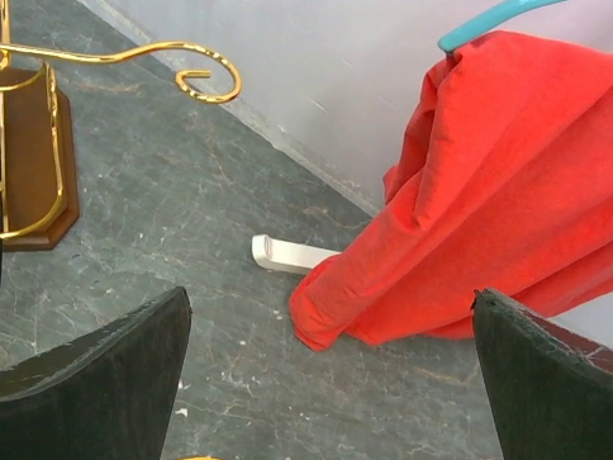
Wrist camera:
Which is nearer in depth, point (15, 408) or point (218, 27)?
Point (15, 408).

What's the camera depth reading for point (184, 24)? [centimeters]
61.5 cm.

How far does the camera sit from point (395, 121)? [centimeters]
57.1 cm.

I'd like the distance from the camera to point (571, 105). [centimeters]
30.1 cm.

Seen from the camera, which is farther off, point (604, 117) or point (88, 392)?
Point (604, 117).

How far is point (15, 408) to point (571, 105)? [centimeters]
32.7 cm.

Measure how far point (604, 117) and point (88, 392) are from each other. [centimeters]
33.9 cm.

